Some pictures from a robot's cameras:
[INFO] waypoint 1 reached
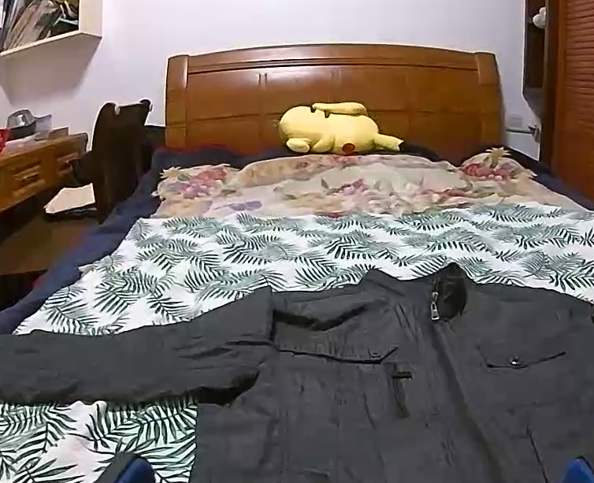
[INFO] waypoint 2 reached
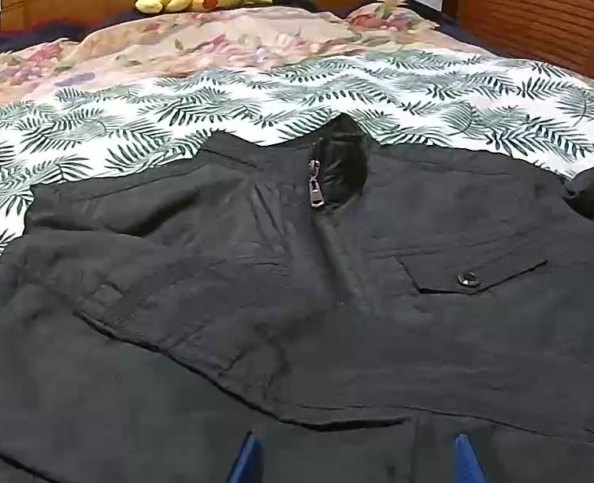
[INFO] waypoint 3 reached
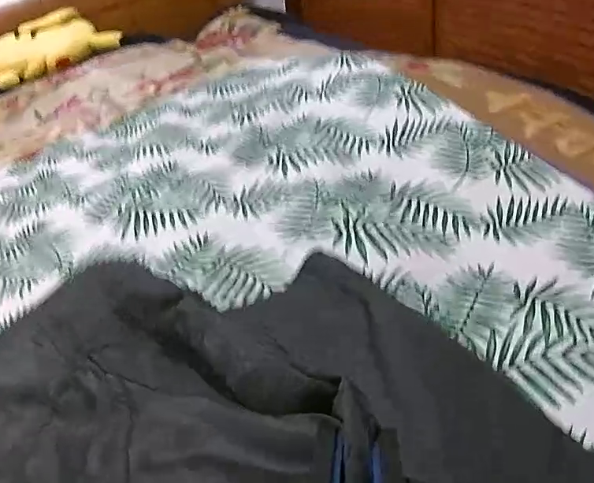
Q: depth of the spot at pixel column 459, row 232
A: 0.46 m
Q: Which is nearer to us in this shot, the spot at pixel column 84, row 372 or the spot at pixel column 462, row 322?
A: The spot at pixel column 84, row 372
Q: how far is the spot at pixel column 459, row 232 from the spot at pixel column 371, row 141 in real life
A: 0.21 m
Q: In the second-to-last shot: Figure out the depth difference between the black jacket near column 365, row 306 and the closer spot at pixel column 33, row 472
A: 0.12 m
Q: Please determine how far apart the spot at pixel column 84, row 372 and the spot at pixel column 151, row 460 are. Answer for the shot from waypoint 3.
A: 0.09 m
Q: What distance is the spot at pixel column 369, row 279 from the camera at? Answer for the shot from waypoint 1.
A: 0.76 m
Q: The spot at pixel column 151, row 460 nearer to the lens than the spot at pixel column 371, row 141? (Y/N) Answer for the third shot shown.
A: Y
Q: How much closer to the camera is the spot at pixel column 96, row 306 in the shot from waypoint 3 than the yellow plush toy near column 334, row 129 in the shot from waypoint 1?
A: 1.50 m
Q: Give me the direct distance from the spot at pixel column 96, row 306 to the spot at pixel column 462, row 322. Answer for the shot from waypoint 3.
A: 0.28 m
